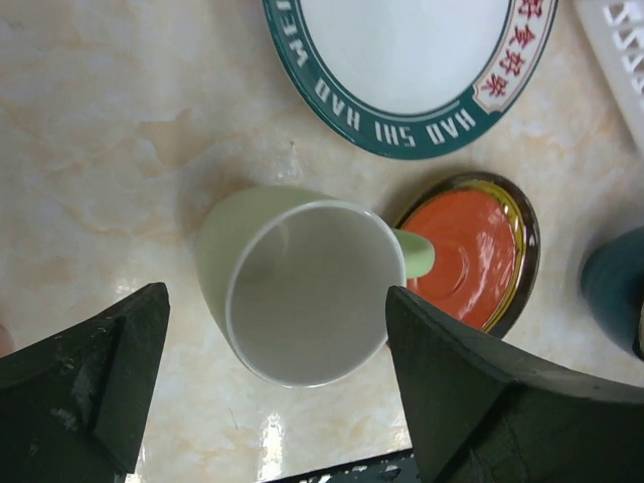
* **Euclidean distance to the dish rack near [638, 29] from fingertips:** 0.326 meters.
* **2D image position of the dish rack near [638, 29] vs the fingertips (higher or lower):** Higher.
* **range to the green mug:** 0.253 meters.
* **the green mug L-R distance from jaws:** Right 0.017 meters.
